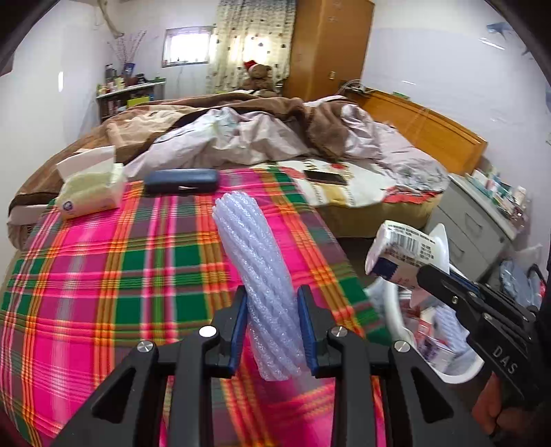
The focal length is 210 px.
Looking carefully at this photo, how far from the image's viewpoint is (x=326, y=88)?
1589mm

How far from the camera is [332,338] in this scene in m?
0.07

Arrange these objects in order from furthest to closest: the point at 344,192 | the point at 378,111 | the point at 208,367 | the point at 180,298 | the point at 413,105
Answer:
1. the point at 378,111
2. the point at 413,105
3. the point at 344,192
4. the point at 180,298
5. the point at 208,367

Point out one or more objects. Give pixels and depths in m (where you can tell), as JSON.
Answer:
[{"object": "dark blue case", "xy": [181, 181], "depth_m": 0.340}, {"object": "plaid blanket", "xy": [103, 281], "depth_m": 0.200}, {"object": "white foam net sleeve", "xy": [255, 271]}, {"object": "tissue pack", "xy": [90, 192]}, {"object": "white trash bin", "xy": [458, 371]}]

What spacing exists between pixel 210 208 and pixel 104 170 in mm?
208

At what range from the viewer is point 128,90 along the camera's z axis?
1467 mm

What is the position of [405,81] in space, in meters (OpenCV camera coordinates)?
(1.045, -1.225, 1.068)

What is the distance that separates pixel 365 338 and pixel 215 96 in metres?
1.54

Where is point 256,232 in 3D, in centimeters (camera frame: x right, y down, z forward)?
(-0.9, -0.3, 11.9)

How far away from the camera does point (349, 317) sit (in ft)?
0.72

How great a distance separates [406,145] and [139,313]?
53.18 inches

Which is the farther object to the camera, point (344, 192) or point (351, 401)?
point (344, 192)

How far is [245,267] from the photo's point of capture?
10.9cm

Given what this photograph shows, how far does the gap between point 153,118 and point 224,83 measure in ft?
4.78

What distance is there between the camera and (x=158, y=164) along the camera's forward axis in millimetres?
473

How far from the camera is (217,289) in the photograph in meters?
0.23

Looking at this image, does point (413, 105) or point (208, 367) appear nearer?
point (208, 367)

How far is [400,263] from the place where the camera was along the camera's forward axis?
138 mm
